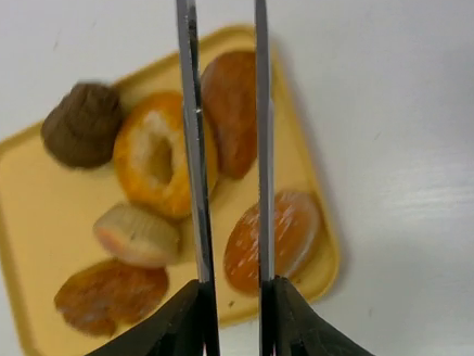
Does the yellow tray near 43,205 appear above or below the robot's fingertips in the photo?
The yellow tray near 43,205 appears above the robot's fingertips in the photo.
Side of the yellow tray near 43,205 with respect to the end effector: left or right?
Pretty sure it's left.
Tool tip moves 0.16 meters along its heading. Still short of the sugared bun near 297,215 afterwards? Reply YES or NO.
NO
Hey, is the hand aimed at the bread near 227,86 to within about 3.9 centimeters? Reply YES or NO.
NO
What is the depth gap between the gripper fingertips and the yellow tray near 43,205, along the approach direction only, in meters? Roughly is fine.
Roughly 0.19 meters.
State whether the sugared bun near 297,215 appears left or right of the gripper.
I'd say right.
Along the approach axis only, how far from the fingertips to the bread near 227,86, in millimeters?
Looks like 204 millimeters.
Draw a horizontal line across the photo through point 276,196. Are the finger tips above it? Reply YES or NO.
NO.
